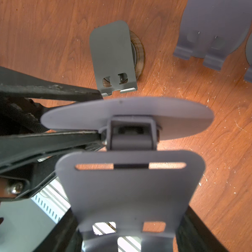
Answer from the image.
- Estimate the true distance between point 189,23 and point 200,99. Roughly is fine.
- 4 inches
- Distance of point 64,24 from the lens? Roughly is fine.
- 11 inches
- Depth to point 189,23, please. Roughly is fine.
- 6 inches
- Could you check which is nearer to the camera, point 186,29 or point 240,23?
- Point 240,23
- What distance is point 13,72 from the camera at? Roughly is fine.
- 3 inches
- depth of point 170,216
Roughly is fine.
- 3 inches
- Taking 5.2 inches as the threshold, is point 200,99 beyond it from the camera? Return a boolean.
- True
